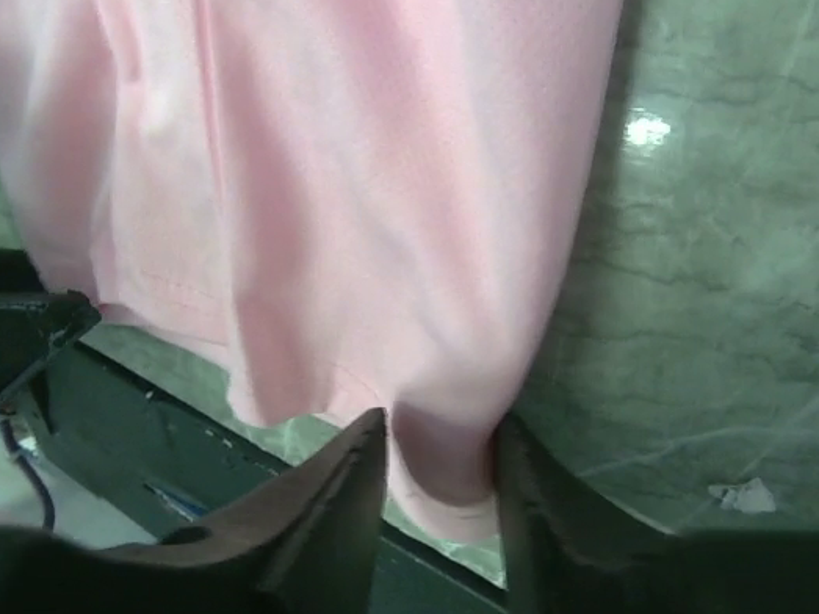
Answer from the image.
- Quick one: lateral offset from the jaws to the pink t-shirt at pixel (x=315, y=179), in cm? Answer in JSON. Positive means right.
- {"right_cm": -2.9}
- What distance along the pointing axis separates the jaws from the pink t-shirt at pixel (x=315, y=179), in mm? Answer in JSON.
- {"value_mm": 38}
